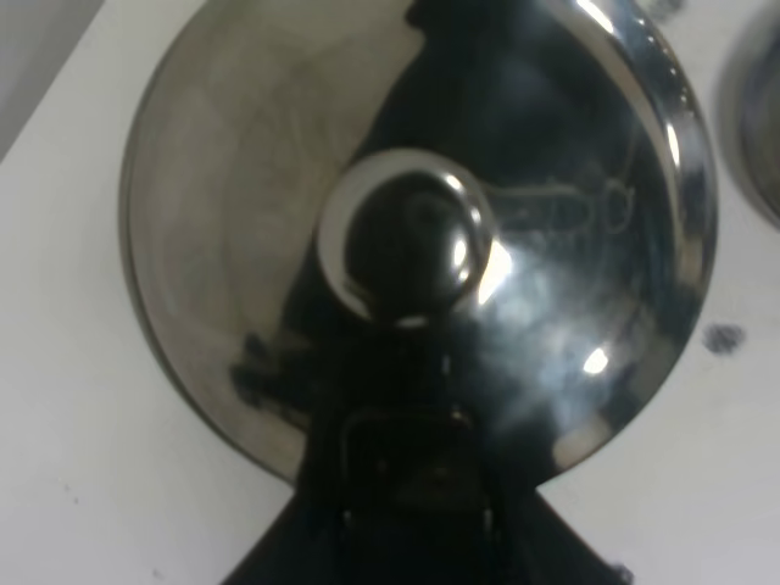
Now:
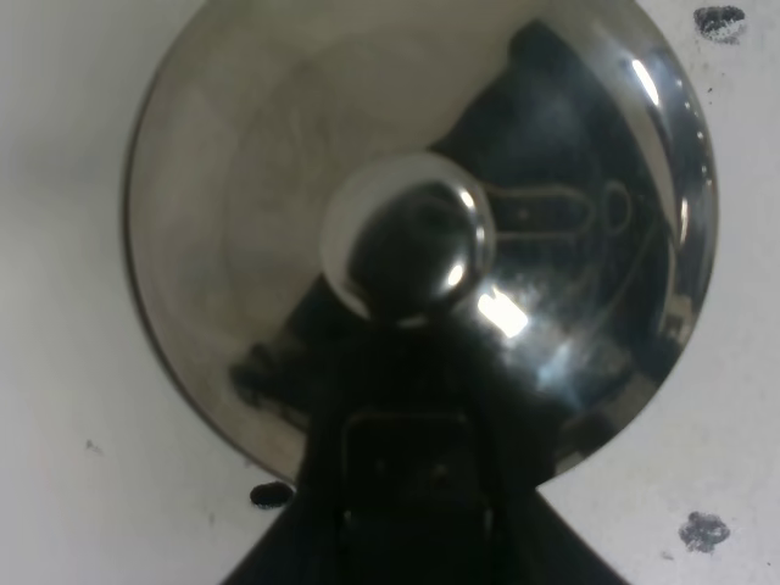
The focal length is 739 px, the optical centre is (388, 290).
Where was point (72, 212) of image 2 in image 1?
[129, 391]
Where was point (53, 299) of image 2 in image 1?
[121, 456]
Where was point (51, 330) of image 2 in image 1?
[122, 479]
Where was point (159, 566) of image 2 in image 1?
out of view
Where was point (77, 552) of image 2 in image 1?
out of view
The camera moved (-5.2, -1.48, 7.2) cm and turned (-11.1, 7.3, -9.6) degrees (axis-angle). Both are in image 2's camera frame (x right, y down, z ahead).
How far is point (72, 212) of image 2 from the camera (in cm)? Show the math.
In image 1: (129, 391)
Lens distortion: small
Corrected for the turn = (129, 391) rotated by (11.1, -7.3, 9.6) degrees = (17, 194)
Parallax in x = 17 - 72 = -55 px
Pixels from centre = 17 - 388 = -371 px
Depth = (focal length * move right - pixels from centre * move ahead) / parallax = (739 * (-5.2) - (-371) * 7.2) / (-55) = (-3842.8 - (-2671.2)) / (-55) = -1171.6 / (-55) = 21.3 cm
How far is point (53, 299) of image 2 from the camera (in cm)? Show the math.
In image 1: (121, 456)
Lens distortion: small
Corrected for the turn = (121, 456) rotated by (11.1, -7.3, 9.6) degrees = (2, 260)
Parallax in x = 2 - 53 = -51 px
Pixels from centre = 2 - 388 = -386 px
Depth = (focal length * move right - pixels from centre * move ahead) / parallax = (739 * (-5.2) - (-386) * 7.2) / (-51) = (-3842.8 - (-2779.2)) / (-51) = -1063.6 / (-51) = 20.9 cm
